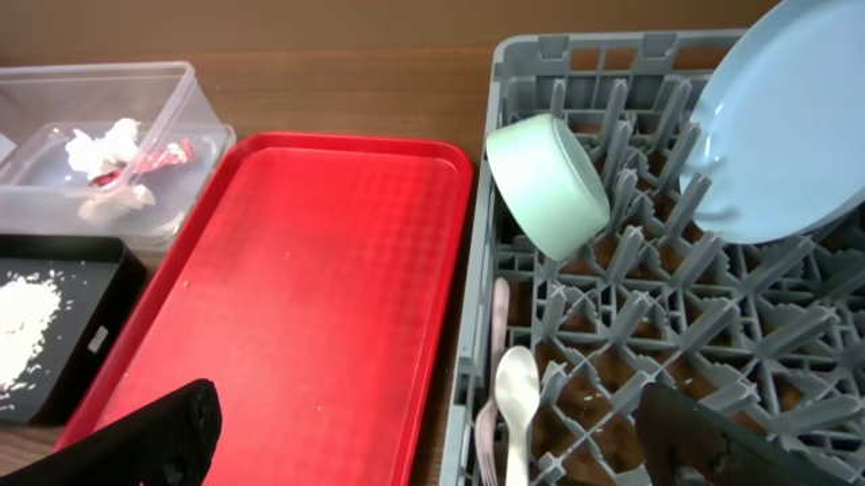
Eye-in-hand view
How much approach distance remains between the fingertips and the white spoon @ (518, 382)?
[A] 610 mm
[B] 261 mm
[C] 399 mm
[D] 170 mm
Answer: D
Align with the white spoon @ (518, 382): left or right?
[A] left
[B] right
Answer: B
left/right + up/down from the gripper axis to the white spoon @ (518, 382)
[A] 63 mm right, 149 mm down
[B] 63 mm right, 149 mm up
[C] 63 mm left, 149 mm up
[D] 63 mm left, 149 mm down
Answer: A
